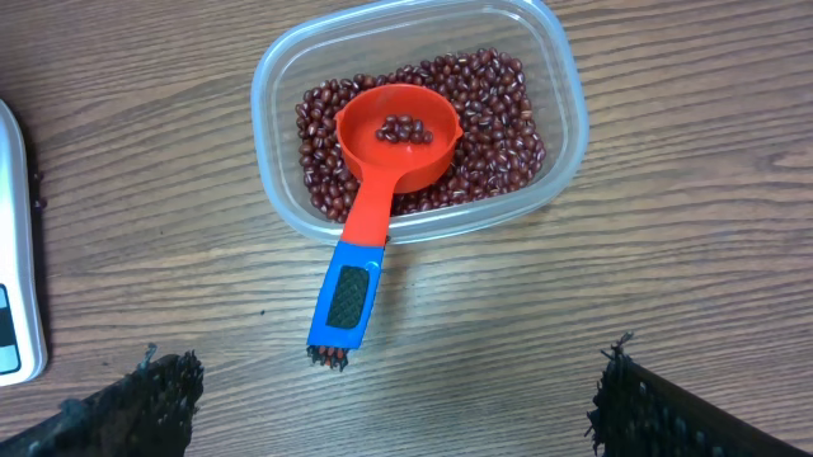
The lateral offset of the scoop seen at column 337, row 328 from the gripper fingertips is 1 inch to the left.
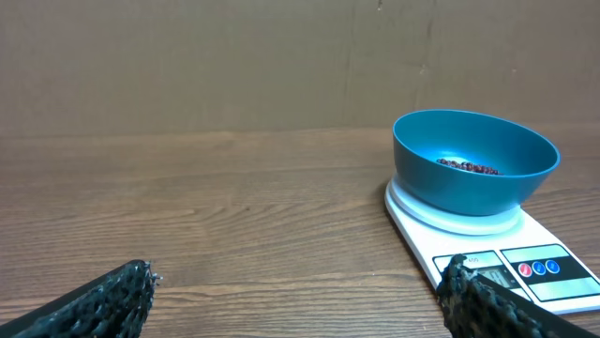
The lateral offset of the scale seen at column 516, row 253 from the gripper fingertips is 8 inches to the right.
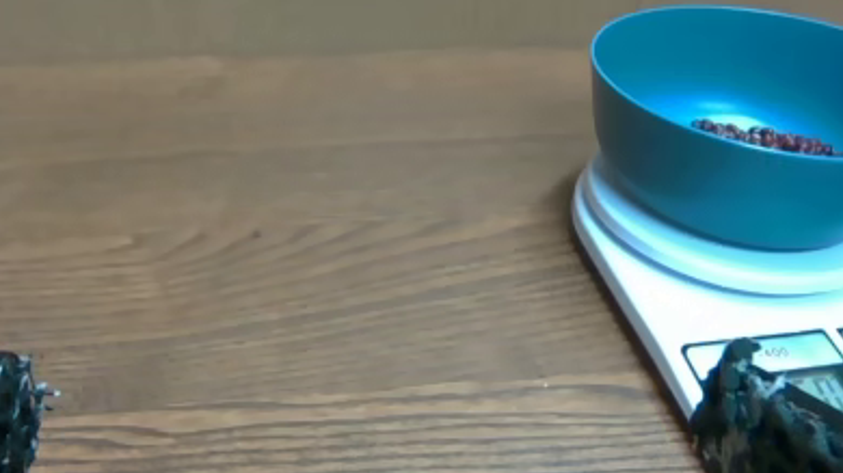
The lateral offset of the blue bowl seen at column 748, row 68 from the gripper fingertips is 9 inches to the right.
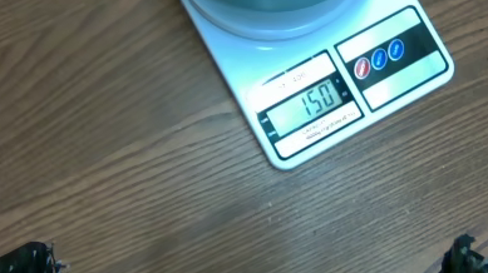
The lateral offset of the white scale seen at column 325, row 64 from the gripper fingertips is 2 inches to the right.
